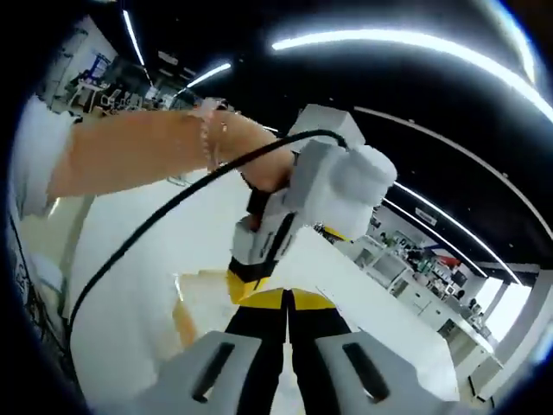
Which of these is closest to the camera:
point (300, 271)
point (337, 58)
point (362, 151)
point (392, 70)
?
point (362, 151)

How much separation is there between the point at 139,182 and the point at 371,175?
0.630 feet

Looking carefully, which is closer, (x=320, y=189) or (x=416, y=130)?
(x=320, y=189)

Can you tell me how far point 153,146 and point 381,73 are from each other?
2.689 metres

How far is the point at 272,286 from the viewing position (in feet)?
1.252

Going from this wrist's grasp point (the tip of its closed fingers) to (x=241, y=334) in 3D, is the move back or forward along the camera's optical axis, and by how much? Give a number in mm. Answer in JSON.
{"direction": "back", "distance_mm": 67}

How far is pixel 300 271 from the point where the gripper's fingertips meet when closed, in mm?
428

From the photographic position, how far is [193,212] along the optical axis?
0.471 metres

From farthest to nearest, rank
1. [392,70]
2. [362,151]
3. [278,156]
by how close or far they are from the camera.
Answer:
[392,70] → [278,156] → [362,151]

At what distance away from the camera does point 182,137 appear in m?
0.125

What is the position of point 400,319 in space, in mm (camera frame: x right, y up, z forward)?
(476, -461, 559)

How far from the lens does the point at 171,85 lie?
401.7 cm

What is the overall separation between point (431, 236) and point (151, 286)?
6.475 m

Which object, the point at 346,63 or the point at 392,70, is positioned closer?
the point at 392,70

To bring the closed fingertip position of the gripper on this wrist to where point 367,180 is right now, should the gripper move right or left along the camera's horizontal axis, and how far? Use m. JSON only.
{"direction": "right", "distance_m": 0.038}

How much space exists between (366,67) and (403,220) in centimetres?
496.7

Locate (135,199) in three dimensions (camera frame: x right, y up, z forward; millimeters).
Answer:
(-363, 26, 322)

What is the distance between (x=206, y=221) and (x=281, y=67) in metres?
3.505

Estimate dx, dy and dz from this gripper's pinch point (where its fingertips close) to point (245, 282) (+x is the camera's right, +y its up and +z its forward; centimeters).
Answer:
(-4.9, -1.0, 2.7)

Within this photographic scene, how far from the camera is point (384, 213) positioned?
18.296 feet

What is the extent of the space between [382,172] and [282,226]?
0.294 feet

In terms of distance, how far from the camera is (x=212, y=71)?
358.1cm

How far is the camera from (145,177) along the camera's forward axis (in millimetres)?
128

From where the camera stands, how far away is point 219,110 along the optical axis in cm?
13.2

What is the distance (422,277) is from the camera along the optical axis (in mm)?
2247

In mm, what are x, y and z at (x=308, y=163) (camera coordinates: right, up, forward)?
(14, 31, 118)

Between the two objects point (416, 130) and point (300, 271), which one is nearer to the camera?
point (300, 271)
